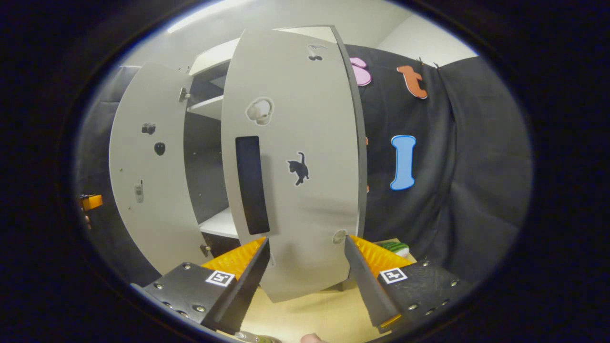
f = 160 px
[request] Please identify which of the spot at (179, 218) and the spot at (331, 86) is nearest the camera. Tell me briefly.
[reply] The spot at (331, 86), it seems.
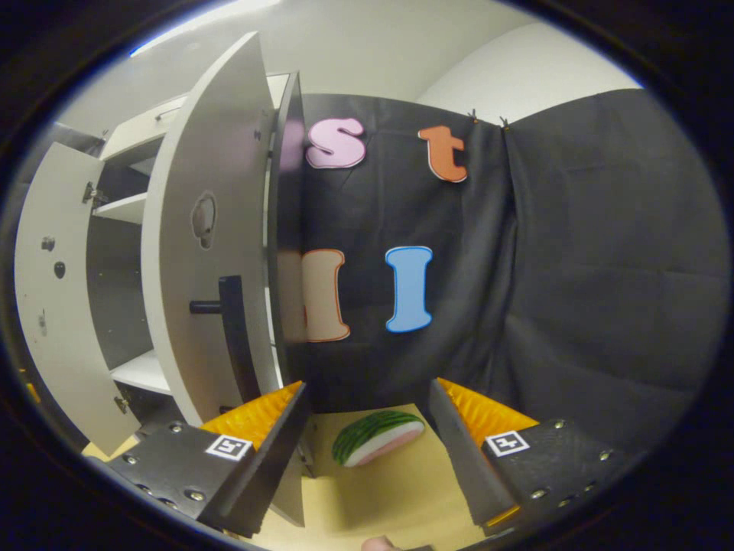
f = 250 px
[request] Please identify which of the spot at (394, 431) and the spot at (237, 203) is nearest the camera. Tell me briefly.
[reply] The spot at (237, 203), it seems.
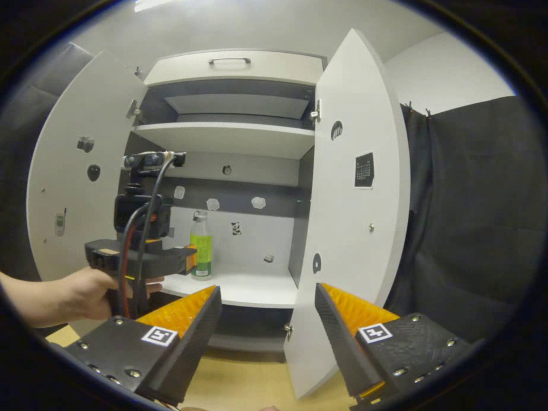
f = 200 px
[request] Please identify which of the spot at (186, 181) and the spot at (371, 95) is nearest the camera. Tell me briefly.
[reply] The spot at (371, 95), it seems.
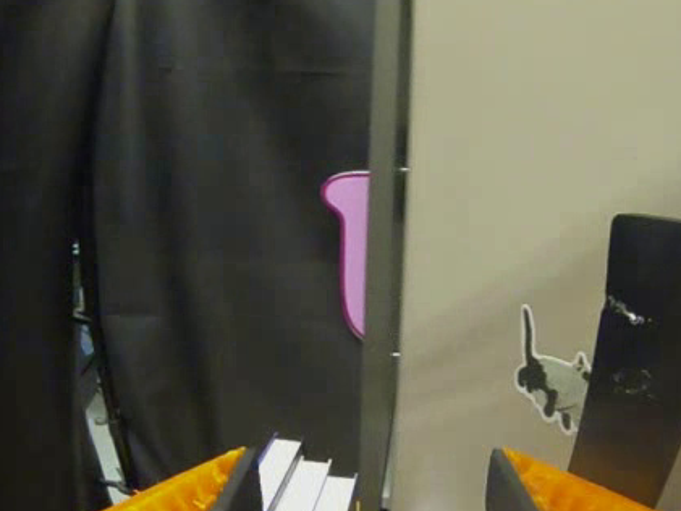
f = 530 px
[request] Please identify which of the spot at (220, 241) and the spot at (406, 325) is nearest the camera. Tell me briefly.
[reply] The spot at (406, 325), it seems.
